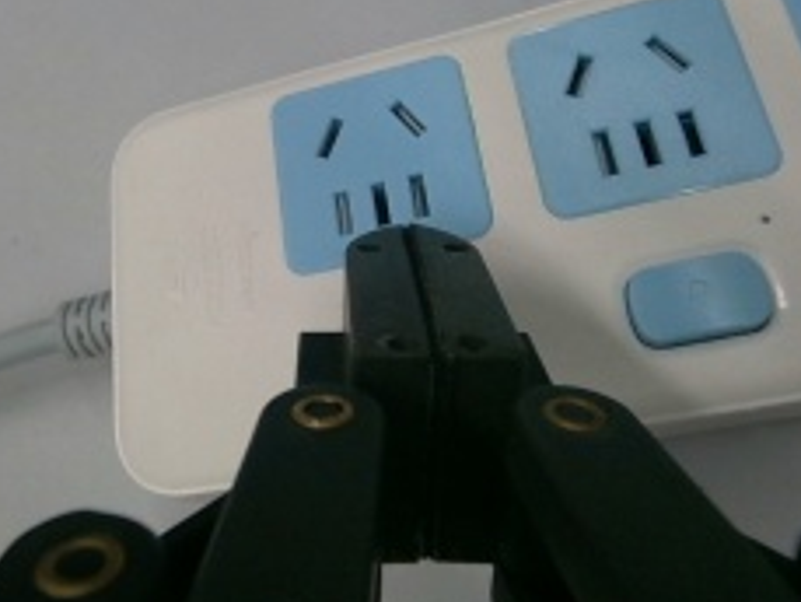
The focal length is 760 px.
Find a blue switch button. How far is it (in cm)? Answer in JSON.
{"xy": [701, 299], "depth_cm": 10.5}
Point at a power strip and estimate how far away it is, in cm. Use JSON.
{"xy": [739, 152], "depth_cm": 11.1}
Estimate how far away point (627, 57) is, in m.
0.121
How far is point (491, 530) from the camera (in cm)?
7.5
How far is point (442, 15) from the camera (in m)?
0.167
